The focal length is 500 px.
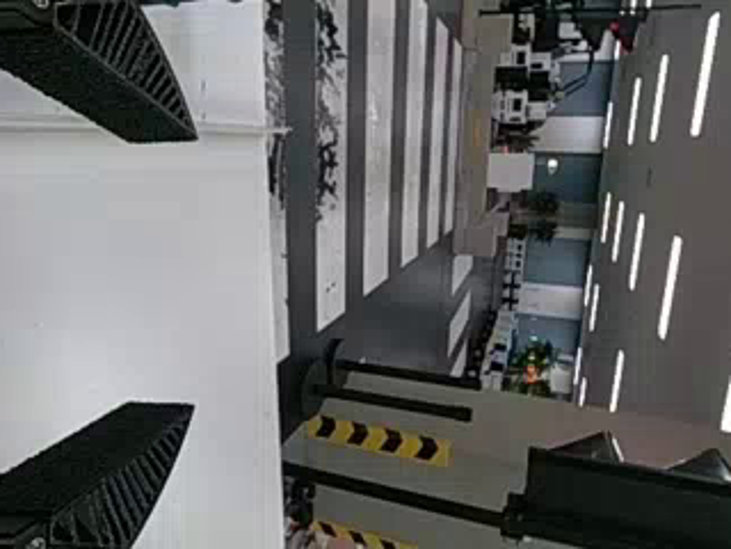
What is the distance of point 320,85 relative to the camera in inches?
99.52

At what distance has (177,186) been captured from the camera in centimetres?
55.5

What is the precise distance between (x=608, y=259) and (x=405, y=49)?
8.751m

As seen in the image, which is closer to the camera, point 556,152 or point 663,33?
point 663,33

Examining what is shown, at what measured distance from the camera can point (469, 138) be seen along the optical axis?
682.0 cm

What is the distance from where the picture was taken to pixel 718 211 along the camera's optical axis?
178.82 inches

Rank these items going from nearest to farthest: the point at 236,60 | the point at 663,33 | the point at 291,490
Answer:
the point at 236,60
the point at 291,490
the point at 663,33

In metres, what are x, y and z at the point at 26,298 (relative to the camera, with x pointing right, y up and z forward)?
(-0.278, -0.020, 0.406)

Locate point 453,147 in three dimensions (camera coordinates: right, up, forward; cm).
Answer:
(107.9, 155.6, 604.9)

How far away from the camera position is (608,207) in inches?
456.87

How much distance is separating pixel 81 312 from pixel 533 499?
1.649 m

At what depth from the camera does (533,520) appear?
1.619 meters

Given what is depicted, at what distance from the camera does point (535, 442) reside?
2652 mm

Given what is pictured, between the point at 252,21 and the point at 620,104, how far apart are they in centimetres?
1299.2

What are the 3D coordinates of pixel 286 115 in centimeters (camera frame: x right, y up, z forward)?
(-35.5, 71.7, 223.4)

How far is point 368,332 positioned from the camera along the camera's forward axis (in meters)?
3.656

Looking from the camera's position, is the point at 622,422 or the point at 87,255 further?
the point at 622,422

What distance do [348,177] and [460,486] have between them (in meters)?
1.845

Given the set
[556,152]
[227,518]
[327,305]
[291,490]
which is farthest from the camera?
[556,152]

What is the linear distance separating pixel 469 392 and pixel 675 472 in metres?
1.654

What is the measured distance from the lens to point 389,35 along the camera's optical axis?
342.0 centimetres

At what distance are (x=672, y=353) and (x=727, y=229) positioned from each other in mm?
1783
